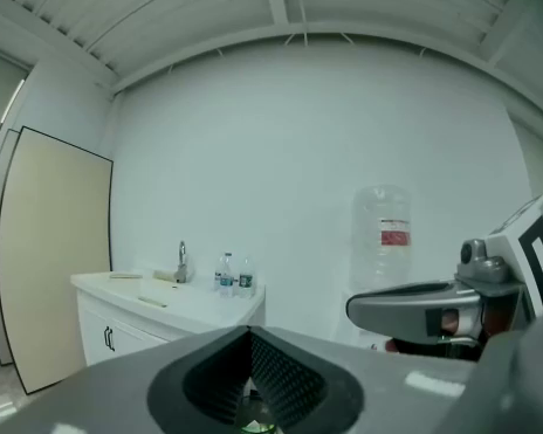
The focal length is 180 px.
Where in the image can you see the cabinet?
(146, 318)

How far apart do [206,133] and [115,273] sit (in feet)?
3.98

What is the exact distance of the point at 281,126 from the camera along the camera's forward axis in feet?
3.63

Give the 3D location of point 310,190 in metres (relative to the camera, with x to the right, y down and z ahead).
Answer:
(0.223, -0.154, 1.009)

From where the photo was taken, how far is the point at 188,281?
3.306 feet

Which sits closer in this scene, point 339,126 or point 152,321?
point 152,321

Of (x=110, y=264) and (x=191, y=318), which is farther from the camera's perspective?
(x=110, y=264)

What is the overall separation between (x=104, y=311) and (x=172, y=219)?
0.73 meters

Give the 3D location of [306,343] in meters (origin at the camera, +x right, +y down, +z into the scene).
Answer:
(0.020, 0.067, 0.081)

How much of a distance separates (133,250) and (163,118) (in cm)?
119.5

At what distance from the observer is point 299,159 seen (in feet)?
3.45

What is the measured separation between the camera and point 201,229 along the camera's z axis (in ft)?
3.55

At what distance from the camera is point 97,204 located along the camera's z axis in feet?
3.75

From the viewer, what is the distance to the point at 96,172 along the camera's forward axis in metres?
1.17

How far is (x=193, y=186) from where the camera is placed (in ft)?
3.76

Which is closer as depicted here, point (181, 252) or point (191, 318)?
point (191, 318)

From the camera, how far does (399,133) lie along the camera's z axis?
970 millimetres

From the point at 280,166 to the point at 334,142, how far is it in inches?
14.13
